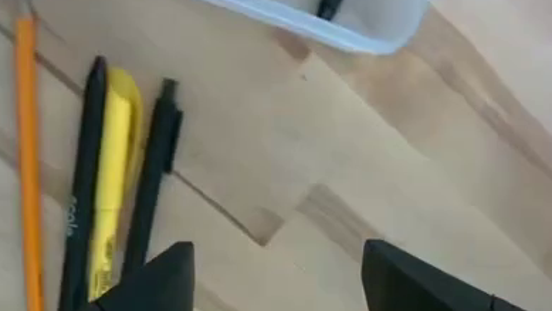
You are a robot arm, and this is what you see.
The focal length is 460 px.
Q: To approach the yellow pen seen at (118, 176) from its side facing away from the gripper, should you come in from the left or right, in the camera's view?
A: Left
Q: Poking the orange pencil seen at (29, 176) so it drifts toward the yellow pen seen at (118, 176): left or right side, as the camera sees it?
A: Left
